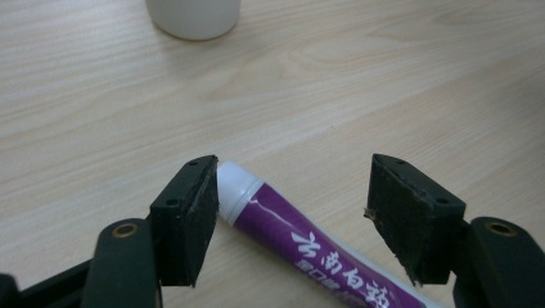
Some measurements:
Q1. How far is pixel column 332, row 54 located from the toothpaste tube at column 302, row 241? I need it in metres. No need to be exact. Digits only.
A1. 0.16

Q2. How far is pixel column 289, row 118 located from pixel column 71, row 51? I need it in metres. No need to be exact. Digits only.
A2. 0.15

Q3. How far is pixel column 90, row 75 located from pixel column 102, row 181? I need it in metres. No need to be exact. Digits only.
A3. 0.07

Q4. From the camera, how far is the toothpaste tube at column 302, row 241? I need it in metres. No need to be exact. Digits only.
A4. 0.13

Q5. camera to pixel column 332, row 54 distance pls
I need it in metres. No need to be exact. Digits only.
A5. 0.23

